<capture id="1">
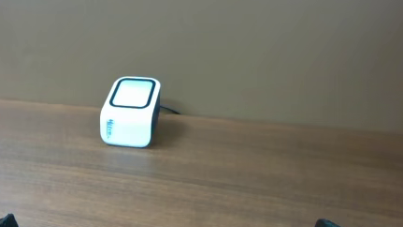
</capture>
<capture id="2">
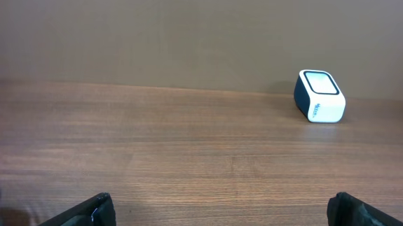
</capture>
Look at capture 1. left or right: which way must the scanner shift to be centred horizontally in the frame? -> Right
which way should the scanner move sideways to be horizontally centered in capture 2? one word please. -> Left
